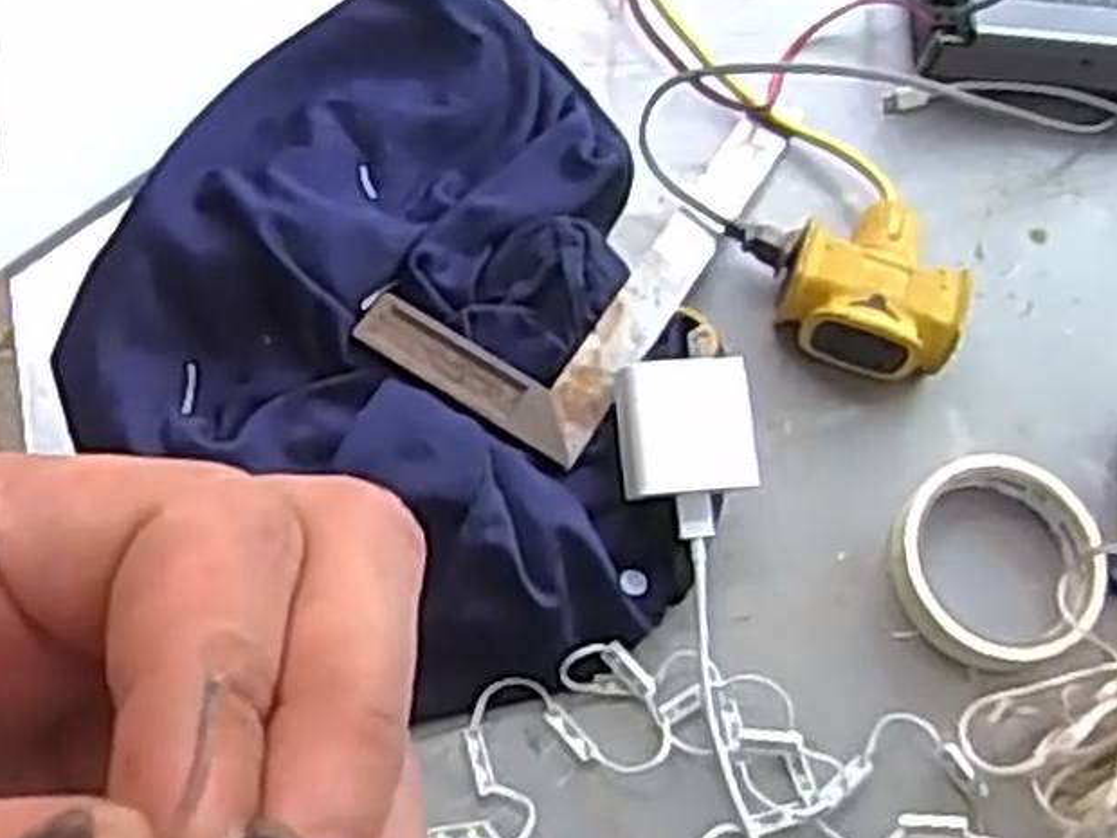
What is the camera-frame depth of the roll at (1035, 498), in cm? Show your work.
Edge pixels: (999, 454), (999, 674)
Real size across the line of sight ≈ 9.7 cm
Size in pixels = 674 − 454 = 220 px
Focal length ≈ 1360 px
Depth = focal length × real size ÷ size in pixels = 1360 × 9.7 ÷ 220 = 60.0 cm
